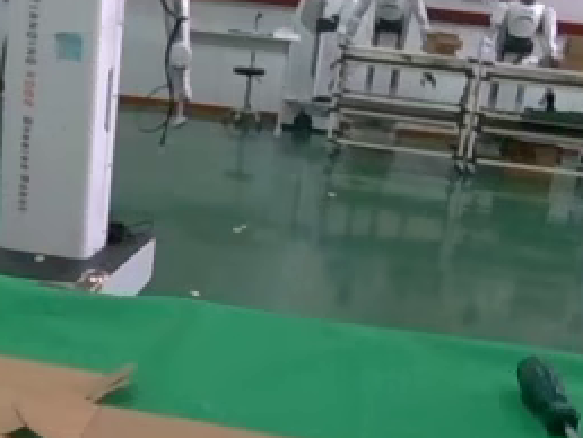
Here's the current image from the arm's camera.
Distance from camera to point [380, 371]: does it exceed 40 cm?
yes

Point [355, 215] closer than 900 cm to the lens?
yes

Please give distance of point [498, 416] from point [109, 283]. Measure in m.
roughly 1.919 m

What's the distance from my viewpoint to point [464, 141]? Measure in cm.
It's about 621.8 cm away.

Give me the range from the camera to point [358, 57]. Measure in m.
Maybe 6.241 m.

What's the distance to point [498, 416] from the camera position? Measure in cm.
Looks like 65.1 cm.

